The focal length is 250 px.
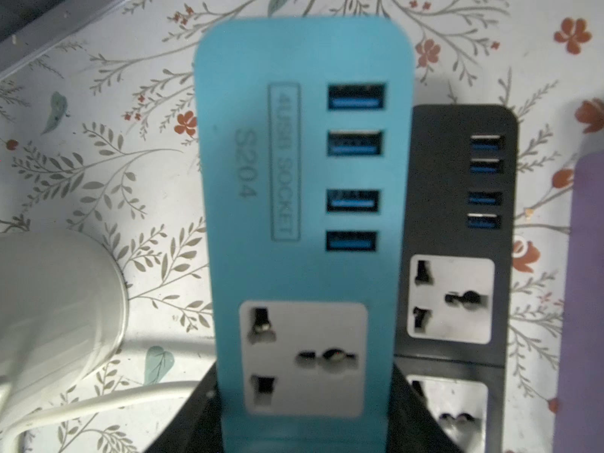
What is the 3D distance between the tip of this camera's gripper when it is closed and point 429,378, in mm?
53

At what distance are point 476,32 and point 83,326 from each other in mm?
244

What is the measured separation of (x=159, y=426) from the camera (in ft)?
0.522

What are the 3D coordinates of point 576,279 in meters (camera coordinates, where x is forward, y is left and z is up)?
(0.124, -0.137, -0.025)

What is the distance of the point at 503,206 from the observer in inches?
3.96

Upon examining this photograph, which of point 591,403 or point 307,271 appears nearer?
point 307,271

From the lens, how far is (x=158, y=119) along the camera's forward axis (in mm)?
153

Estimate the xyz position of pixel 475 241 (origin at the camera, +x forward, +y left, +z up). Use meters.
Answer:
(0.103, -0.072, -0.006)

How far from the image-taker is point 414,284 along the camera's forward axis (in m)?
0.106

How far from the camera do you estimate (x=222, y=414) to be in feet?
0.239

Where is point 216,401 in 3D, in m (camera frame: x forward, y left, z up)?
(0.075, 0.024, -0.047)

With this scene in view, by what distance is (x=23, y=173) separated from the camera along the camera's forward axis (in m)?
0.167

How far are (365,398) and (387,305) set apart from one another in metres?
0.026

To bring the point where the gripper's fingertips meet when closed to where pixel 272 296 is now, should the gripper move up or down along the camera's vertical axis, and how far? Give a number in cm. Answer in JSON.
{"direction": "up", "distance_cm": 3.3}

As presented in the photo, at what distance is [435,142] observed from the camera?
0.104 m

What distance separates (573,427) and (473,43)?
18.3 centimetres

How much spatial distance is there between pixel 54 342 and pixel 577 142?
26.2 cm

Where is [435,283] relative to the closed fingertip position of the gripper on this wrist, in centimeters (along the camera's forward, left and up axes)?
(0.9, -5.3, 2.7)

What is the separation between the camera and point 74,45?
6.30 inches

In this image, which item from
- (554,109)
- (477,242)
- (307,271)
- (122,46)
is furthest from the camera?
(122,46)

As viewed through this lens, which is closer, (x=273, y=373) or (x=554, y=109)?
(x=273, y=373)

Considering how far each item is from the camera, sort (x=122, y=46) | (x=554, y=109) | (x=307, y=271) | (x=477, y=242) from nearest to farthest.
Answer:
1. (x=307, y=271)
2. (x=477, y=242)
3. (x=554, y=109)
4. (x=122, y=46)

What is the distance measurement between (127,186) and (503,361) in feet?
0.687

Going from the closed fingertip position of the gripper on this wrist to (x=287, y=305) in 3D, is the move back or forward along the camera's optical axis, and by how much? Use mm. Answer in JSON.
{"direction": "back", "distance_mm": 33}

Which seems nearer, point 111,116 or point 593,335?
point 593,335

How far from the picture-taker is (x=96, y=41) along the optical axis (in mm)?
158

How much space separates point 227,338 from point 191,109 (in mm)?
131
